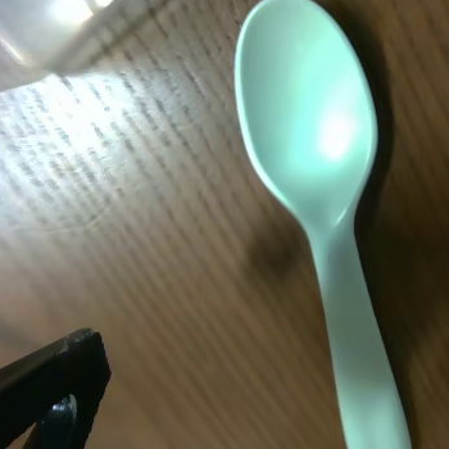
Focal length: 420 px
The pale green spoon at (320, 154) sits 2.1 inches from the gripper's fingertips.
